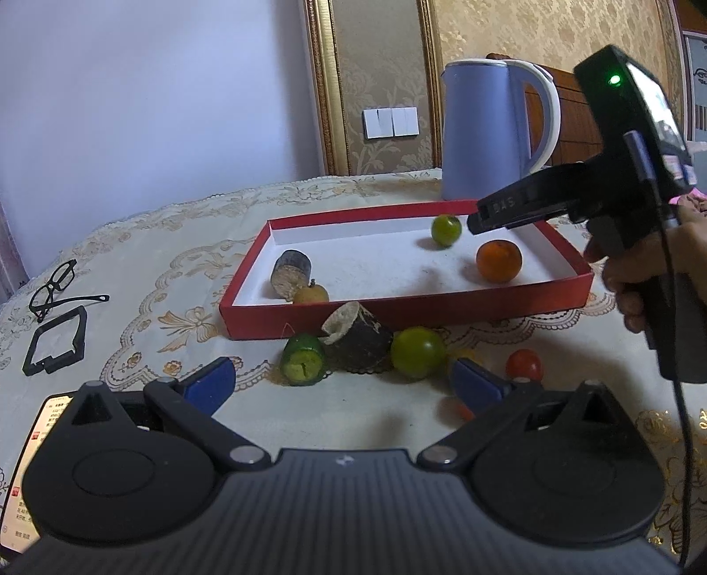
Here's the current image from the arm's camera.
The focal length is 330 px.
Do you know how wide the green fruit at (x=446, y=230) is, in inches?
My estimate is 1.4 inches.
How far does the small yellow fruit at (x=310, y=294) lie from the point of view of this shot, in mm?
Close to 261 millimeters.
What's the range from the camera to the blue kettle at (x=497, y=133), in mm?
Approximately 403 millimeters.
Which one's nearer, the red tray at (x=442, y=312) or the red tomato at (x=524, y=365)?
Pretty sure it's the red tomato.
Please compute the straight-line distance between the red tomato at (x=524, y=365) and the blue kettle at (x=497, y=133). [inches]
I'd say 14.5 inches.
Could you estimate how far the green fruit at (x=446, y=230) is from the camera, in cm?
Looks like 34.2 centimeters.
